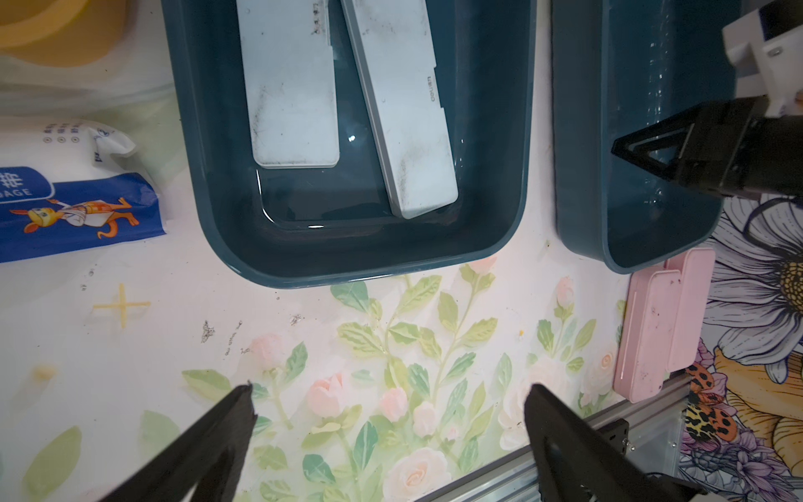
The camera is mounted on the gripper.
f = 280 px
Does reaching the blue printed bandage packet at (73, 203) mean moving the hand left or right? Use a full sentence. In the photo, the blue printed bandage packet at (73, 203) is found to the left of the gripper.
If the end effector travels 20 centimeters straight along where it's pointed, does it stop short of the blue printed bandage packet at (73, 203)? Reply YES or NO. NO
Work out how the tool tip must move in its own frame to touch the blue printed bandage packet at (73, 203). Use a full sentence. The fingertips will meet the blue printed bandage packet at (73, 203) after a gripper-frame move of 19.7 centimeters to the left, 3.0 centimeters up and 10.4 centimeters forward.
